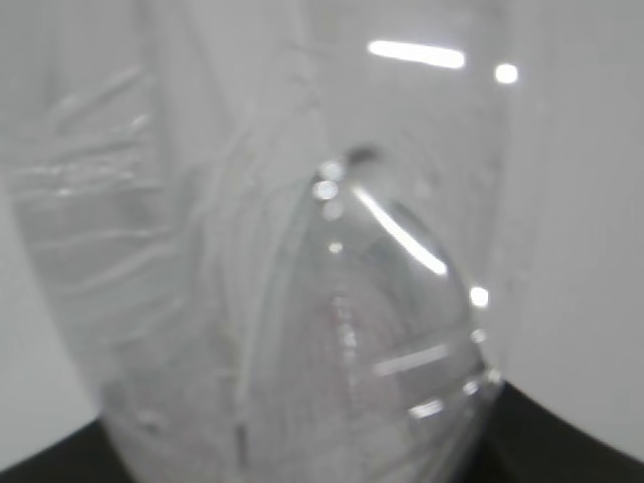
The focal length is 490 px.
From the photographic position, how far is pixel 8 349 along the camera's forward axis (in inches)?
12.78

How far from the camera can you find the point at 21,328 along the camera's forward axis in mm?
336

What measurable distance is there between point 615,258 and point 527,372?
0.10m

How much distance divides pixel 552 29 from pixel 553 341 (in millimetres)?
220

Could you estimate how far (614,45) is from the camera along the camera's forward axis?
0.35 meters

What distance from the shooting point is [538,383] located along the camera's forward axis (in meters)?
0.32

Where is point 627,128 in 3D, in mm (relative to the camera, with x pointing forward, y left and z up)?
(342, -208, 65)

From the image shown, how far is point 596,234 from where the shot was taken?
1.087 ft

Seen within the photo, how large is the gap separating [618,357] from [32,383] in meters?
0.39

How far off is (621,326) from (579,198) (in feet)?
0.28

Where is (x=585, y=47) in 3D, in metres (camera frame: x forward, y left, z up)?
(0.354, -0.185, 0.125)

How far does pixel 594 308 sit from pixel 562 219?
0.06 m

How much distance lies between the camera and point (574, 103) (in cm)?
34.7

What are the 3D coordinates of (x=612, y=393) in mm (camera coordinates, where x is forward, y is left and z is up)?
(311, -180, -107)

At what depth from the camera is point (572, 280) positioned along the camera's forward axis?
328 mm

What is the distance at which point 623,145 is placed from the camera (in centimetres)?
34.0

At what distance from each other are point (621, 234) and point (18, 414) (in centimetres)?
41.8

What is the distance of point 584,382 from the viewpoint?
1.029 feet
